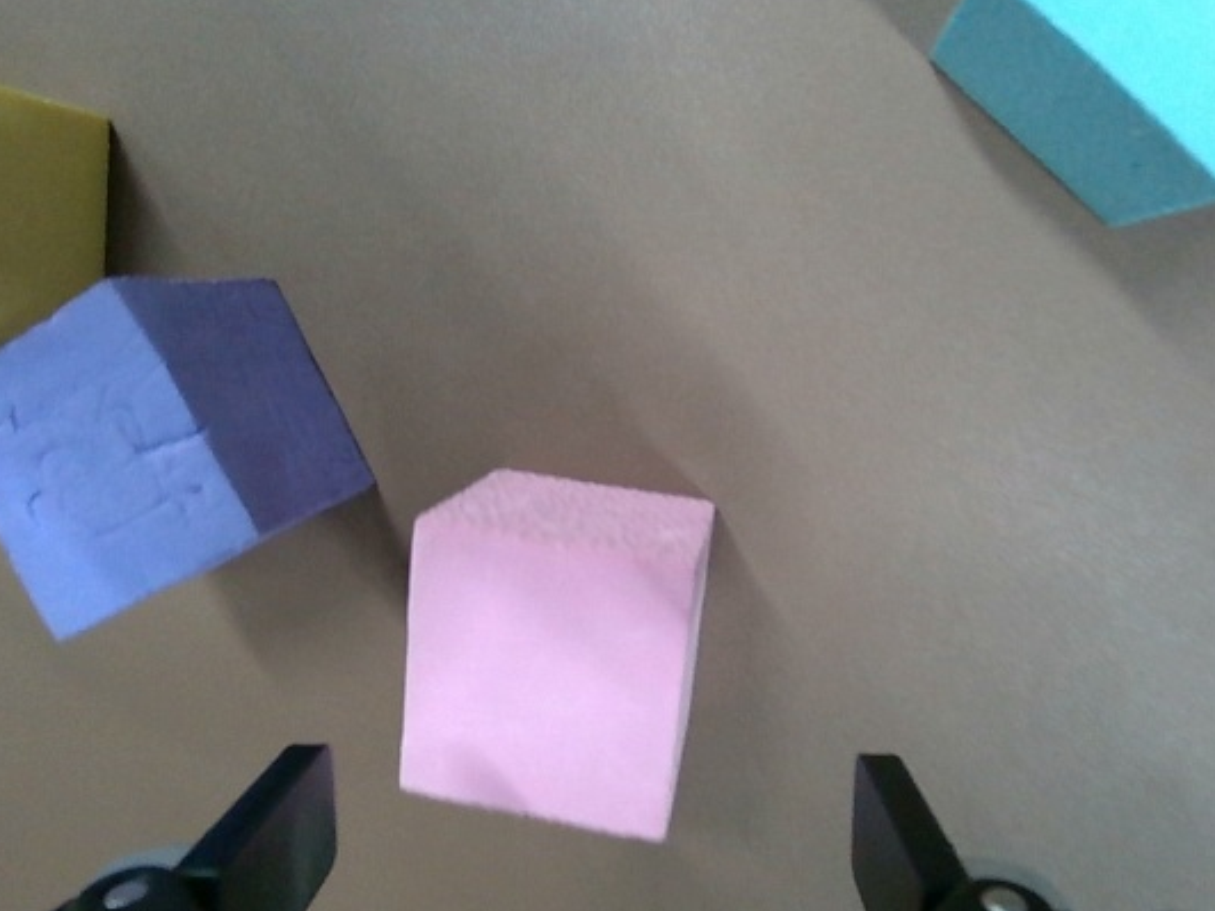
Q1. Verify: width of the pink block near 556,590 > 9.8 cm?
A1. no

Q2. How far into the scene is the small light blue cube near 1159,49, counting from the camera? Use a full sentence.
A2. The camera sees the small light blue cube near 1159,49 at a depth of 15.1 cm.

